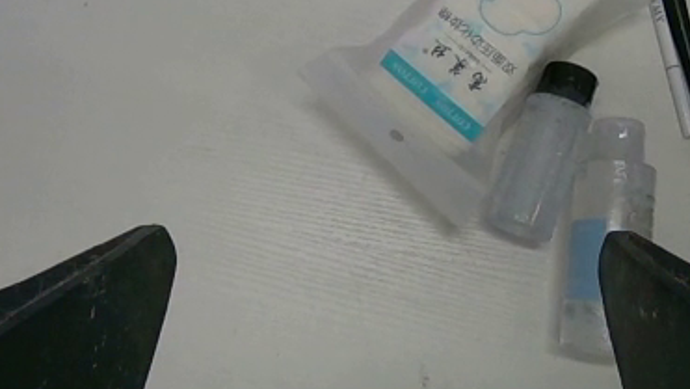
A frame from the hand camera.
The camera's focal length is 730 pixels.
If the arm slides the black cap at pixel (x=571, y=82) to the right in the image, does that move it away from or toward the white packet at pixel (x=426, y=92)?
Away from.

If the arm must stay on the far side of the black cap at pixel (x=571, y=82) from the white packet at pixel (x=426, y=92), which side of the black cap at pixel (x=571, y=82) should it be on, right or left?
Right.

